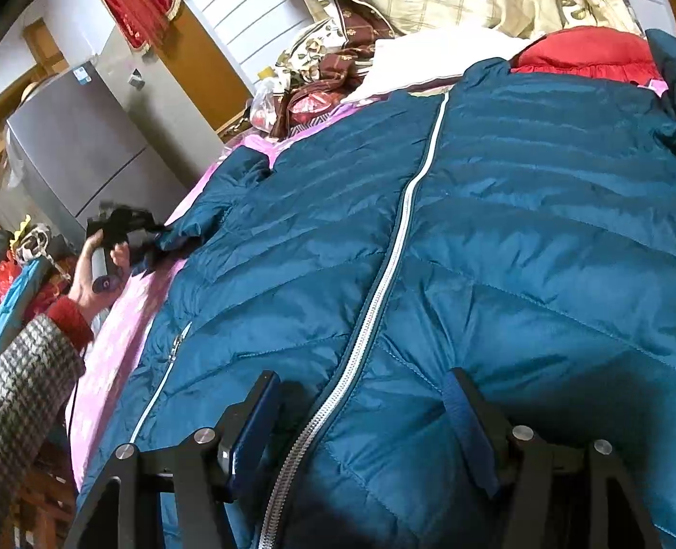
depth at the spot at (x=445, y=460):
0.09 m
farther from viewpoint the spot at (x=210, y=456) vs the spot at (x=308, y=457):
the spot at (x=308, y=457)
camera depth of the spot at (x=353, y=451):
0.10 m
the spot at (x=468, y=75) camera range:
0.30 m
the spot at (x=230, y=487) camera distance:
0.05 m
the spot at (x=308, y=457)–the spot at (x=210, y=456) distance:
0.06 m
the spot at (x=199, y=335) observed depth:
0.19 m
